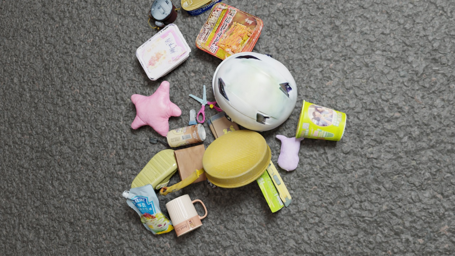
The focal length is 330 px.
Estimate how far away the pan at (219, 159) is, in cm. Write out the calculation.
Edges: (160, 194), (266, 141)
Actual size ≈ 34.2 cm
Size in pixels = √((266 − 160)² + (194 − 141)²) = 119 px
Distance from the camera = focal length × actual size / size in pixels = 330 × 34.2 / 119 = 94.8 cm
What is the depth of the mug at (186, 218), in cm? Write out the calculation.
Edges: (170, 220), (205, 205)
Actual size ≈ 11.7 cm
Size in pixels = √((205 − 170)² + (220 − 205)²) = 38 px
Distance from the camera = focal length × actual size / size in pixels = 330 × 11.7 / 38 = 101.6 cm
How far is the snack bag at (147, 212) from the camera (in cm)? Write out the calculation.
Edges: (135, 187), (160, 234)
Actual size ≈ 16.4 cm
Size in pixels = √((160 − 135)² + (234 − 187)²) = 53 px
Distance from the camera = focal length × actual size / size in pixels = 330 × 16.4 / 53 = 102.1 cm
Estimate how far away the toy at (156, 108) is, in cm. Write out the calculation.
Edges: (163, 80), (164, 136)
Actual size ≈ 18.7 cm
Size in pixels = √((164 − 163)² + (136 − 80)²) = 56 px
Distance from the camera = focal length × actual size / size in pixels = 330 × 18.7 / 56 = 110.2 cm
